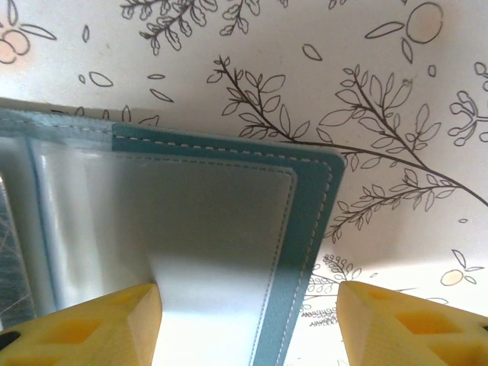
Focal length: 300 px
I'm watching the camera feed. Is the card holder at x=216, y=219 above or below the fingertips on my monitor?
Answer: above
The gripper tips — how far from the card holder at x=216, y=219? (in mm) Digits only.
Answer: 28
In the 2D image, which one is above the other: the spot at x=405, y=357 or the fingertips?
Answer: the fingertips
